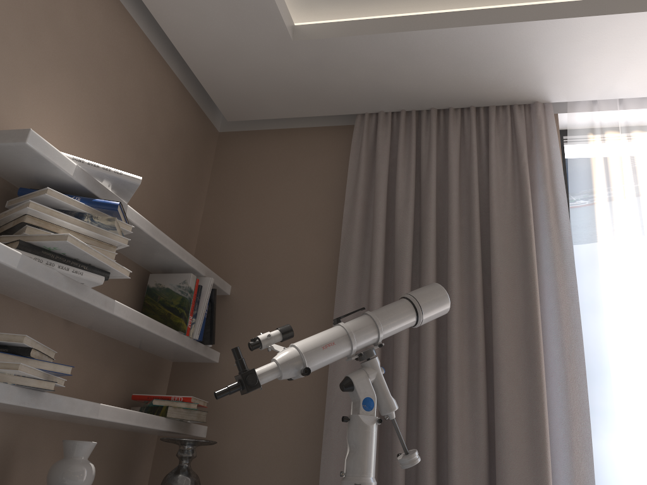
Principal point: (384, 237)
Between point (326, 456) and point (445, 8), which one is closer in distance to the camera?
point (326, 456)

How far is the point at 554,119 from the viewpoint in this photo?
8.83ft

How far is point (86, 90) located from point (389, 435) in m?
1.77

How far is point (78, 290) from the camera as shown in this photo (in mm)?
1681

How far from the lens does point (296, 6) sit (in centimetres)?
249

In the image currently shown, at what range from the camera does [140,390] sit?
7.73 ft

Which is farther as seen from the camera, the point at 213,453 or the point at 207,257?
the point at 207,257

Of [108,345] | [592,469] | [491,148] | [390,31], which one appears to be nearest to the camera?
[592,469]

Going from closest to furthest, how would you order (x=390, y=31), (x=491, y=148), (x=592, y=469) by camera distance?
(x=592, y=469), (x=390, y=31), (x=491, y=148)

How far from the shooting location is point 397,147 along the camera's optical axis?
2824 millimetres

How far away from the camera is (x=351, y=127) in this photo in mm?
2981

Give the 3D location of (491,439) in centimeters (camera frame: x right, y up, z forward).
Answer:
(42, -79, 216)

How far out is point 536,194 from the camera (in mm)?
2572

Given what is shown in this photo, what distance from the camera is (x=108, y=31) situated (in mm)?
2202

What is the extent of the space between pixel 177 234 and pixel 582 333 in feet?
6.18

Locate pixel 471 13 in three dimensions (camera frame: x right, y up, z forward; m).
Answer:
(0.37, 0.94, 2.33)

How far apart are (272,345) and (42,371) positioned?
24.1 inches

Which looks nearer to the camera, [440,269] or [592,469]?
[592,469]

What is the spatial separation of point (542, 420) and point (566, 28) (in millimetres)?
1563

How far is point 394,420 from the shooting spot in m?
1.71

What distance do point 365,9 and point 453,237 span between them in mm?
1094

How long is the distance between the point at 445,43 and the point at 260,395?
5.73 feet

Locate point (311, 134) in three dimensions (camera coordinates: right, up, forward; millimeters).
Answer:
(-397, 553, 3006)
